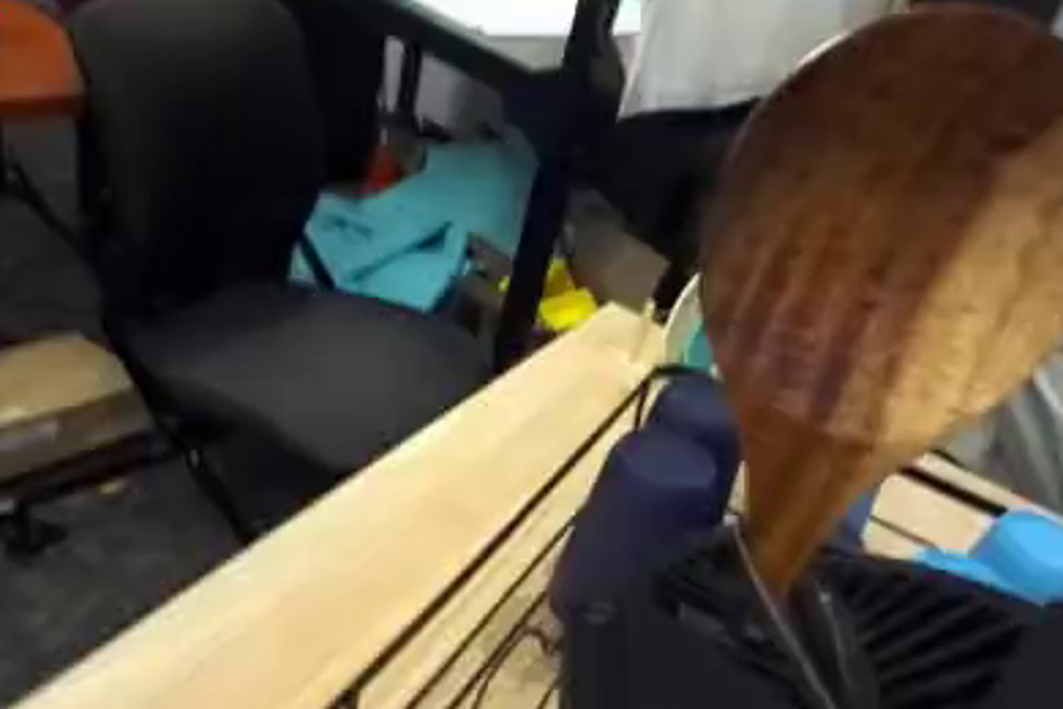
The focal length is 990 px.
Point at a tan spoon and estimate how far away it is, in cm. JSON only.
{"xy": [911, 244], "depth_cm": 18.0}
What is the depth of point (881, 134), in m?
0.18
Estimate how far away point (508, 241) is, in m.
2.09
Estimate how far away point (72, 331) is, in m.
2.18
